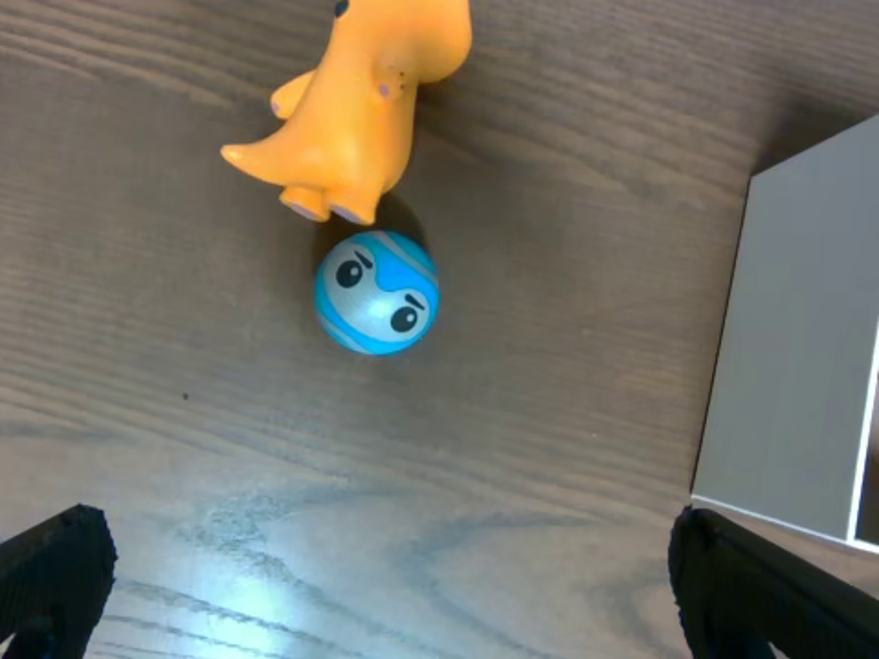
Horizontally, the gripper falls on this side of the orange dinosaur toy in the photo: right
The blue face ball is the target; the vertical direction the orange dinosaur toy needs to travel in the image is down.
